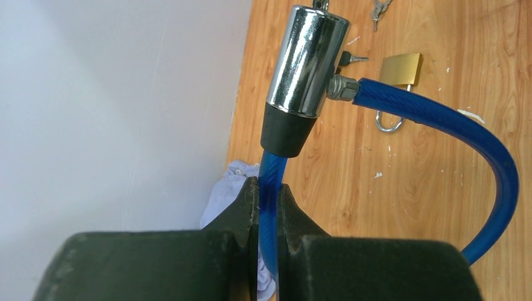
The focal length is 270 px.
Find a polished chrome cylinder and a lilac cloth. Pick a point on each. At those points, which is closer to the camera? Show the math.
Polished chrome cylinder: at (316, 31), depth ≈ 9.5 cm
Lilac cloth: at (228, 186), depth ≈ 66.3 cm
Comparison: 9.5 < 66.3
Closer: polished chrome cylinder
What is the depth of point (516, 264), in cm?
26.7
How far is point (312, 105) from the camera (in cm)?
10.8
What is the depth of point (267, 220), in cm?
13.4
